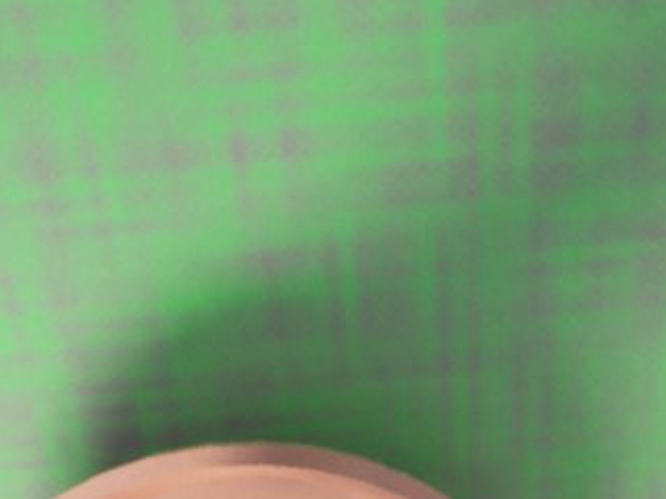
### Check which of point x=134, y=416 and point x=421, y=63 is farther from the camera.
Point x=134, y=416.

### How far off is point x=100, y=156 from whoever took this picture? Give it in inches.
4.7 inches.

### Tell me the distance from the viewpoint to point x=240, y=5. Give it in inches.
4.4 inches.

